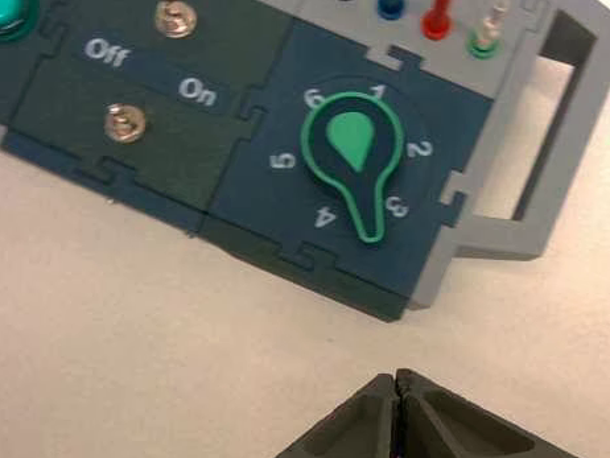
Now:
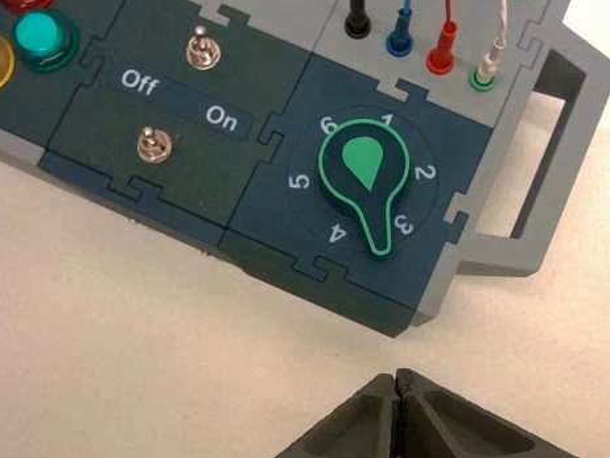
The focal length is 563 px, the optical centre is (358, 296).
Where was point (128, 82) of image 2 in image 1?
[94, 52]
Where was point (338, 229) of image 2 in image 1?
[326, 212]
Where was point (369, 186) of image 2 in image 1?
[357, 166]
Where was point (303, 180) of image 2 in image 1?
[287, 159]
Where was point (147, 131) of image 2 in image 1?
[116, 108]
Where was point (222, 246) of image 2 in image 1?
[203, 232]
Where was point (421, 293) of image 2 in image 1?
[416, 281]
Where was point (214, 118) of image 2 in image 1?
[189, 92]
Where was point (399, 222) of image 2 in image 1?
[391, 204]
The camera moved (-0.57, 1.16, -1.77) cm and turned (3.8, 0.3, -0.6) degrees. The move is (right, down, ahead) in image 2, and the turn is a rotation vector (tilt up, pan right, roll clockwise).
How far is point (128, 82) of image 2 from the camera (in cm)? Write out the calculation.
Same point in image 1: (94, 52)
Lens distortion: small
Without the rotation = (94, 52) rotated by (-3.8, -0.3, 0.6) degrees = (100, 92)
Shift in x = 100 - 128 = -28 px
Pixels from centre = 100 - 358 = -258 px
Depth = (focal length · move right - pixels from centre · move ahead) / shift = (563 · (-0.57) - (-258) · (-1.77)) / (-28) = (-320.91 - 456.66) / (-28) = -777.57 / (-28) = 27.8 cm
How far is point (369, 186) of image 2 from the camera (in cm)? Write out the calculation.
Same point in image 1: (357, 166)
Lens distortion: small
Without the rotation = (357, 166) rotated by (-3.8, -0.3, 0.6) degrees = (355, 205)
Shift in y = 205 - 186 = 19 px
Pixels from centre = 205 - 296 = -91 px
Depth = (focal length · move down - pixels from centre · move ahead) / shift = (563 · 1.16 - (-91) · (-1.77)) / 19 = (653.08 - 161.07) / 19 = 492.01 / 19 = 25.9 cm
